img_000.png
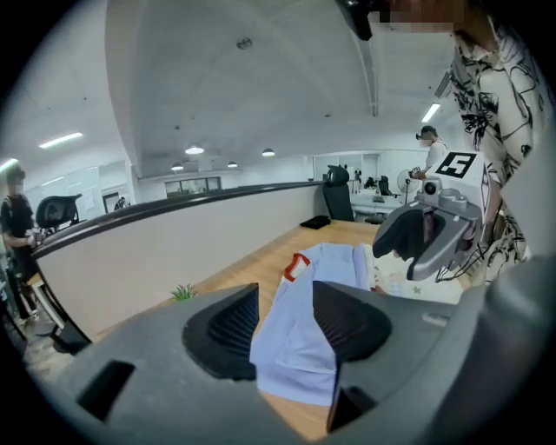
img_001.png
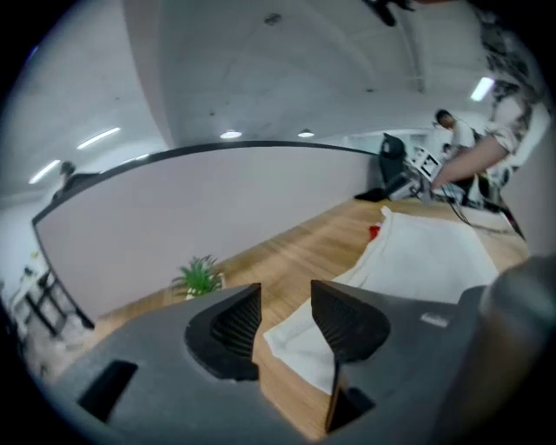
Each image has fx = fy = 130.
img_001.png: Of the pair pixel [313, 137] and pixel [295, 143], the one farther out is pixel [313, 137].
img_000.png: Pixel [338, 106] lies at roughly 3.28 meters from the camera.
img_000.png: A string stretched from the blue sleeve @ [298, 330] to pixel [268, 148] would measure 5.81 meters.
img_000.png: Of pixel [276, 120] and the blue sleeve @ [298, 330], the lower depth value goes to the blue sleeve @ [298, 330].
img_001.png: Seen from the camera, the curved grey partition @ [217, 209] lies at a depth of 0.25 meters.
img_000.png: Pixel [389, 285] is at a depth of 0.27 meters.
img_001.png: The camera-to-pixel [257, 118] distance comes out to 4.35 meters.
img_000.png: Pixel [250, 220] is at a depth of 0.50 meters.
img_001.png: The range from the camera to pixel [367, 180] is 0.71 meters.
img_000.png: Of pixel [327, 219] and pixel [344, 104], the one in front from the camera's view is pixel [327, 219].
